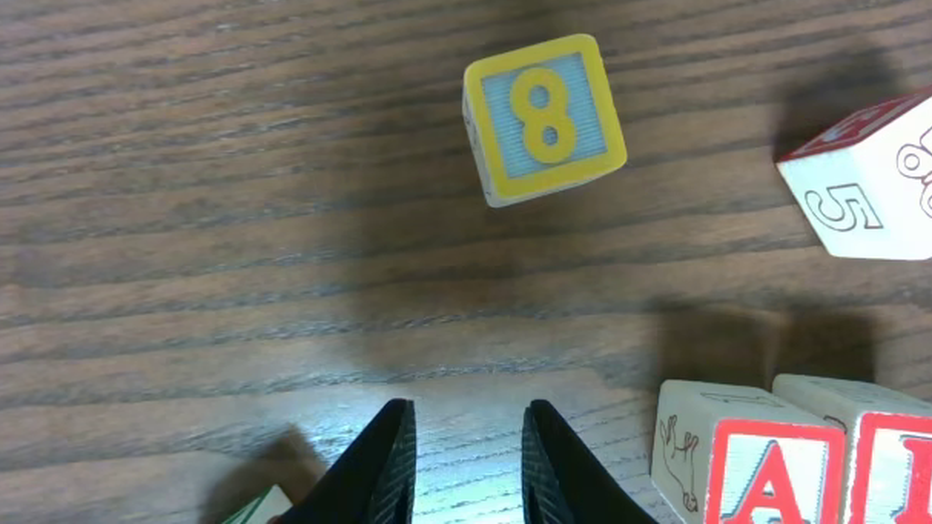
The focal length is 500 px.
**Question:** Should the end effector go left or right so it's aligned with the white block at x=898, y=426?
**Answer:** Compared with the jaws, the white block at x=898, y=426 is off to the right.

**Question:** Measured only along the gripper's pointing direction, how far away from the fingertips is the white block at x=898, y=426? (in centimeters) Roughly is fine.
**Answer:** Only counting the approach direction, the white block at x=898, y=426 is forward of the fingertip plane by 1 cm.

